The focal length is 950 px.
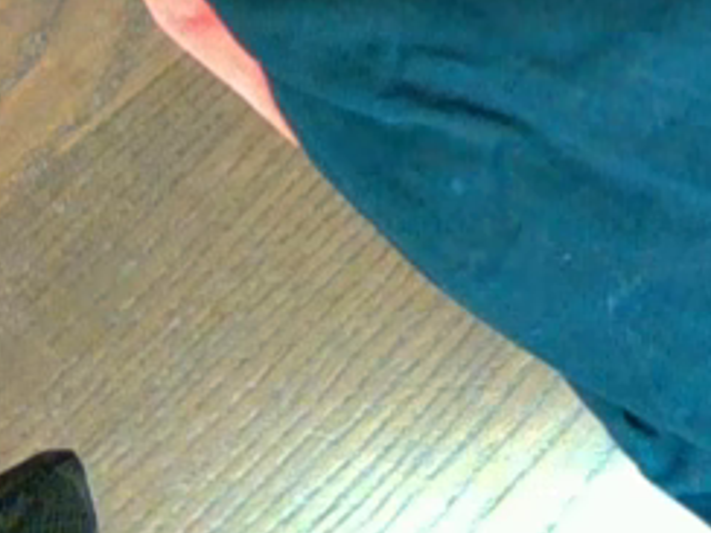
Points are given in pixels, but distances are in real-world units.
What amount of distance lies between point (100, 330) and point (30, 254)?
0.027 meters

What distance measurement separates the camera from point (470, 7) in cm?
21.3

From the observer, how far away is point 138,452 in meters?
0.268

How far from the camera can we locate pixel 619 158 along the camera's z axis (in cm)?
21.4

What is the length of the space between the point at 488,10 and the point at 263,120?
0.240ft

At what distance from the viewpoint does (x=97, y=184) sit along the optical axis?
264 millimetres

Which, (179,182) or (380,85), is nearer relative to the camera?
(380,85)

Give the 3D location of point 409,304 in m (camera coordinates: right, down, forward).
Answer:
(0.015, 0.010, 0.258)

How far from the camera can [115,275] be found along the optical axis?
0.265 metres

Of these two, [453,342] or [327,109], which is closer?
[327,109]

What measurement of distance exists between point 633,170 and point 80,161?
14.4 cm

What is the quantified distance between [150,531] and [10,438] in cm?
4.3

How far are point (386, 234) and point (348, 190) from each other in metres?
0.014

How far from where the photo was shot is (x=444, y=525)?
26.1cm

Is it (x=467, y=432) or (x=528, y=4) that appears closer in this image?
(x=528, y=4)

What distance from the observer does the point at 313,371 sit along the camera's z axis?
26.2 cm

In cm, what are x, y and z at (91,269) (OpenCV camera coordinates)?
(-6.6, 0.0, 26.6)

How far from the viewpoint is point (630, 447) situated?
246 mm

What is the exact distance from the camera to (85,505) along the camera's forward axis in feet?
0.353

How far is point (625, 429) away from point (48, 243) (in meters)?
0.158

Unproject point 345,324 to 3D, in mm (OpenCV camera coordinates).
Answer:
(-1, 15, 260)
